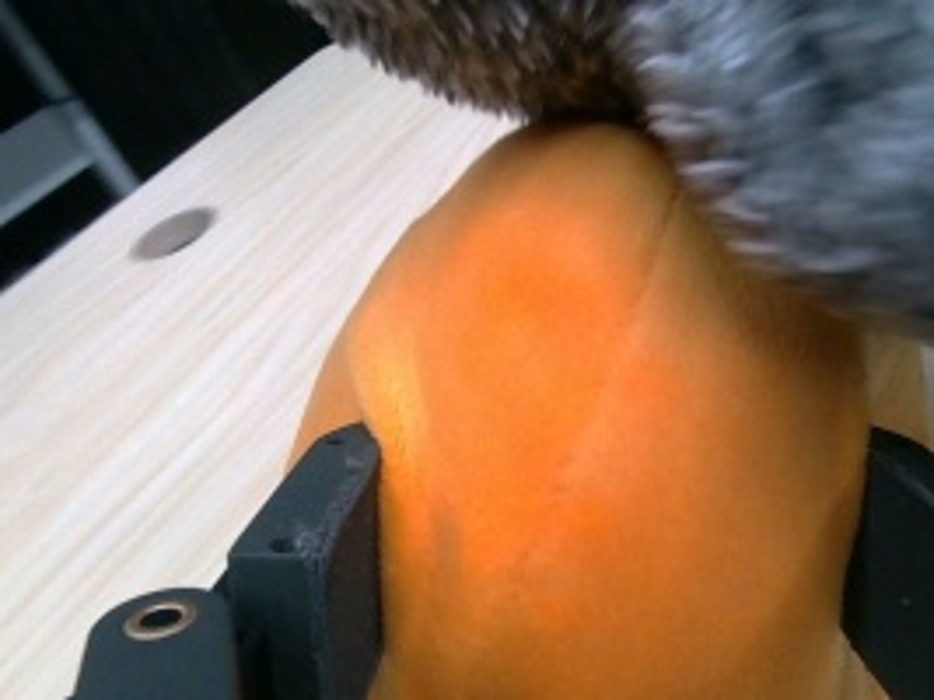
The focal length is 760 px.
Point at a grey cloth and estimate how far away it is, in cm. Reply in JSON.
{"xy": [900, 190], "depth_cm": 7.5}
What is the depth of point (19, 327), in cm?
40.5
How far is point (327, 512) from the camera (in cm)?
7.5
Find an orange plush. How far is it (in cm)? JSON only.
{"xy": [606, 393], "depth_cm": 7.8}
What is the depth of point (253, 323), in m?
0.34
